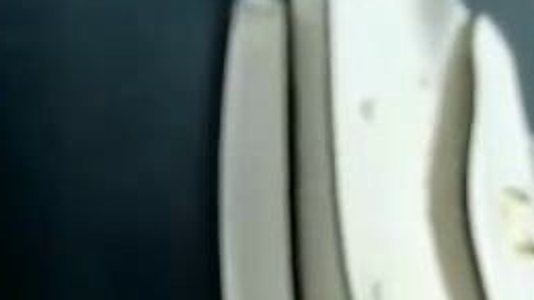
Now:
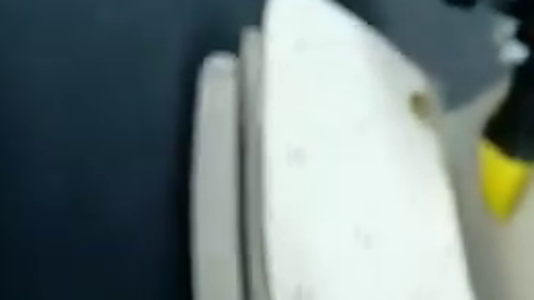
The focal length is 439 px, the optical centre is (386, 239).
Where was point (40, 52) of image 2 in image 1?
out of view
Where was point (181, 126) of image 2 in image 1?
[222, 75]
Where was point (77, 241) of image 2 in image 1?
[84, 205]
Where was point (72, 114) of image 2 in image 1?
[90, 52]
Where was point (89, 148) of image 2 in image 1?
[107, 93]
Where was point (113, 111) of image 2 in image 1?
[140, 52]
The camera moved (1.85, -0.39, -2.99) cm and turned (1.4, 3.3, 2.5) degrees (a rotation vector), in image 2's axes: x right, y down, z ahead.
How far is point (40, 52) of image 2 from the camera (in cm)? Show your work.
Match in image 1: out of view, so can't triangulate
Estimated depth ~ 12.0 cm
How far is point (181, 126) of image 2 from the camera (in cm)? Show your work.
Match in image 1: (222, 75)
Lens distortion: too large to triangulate
Estimated depth ~ 16.8 cm
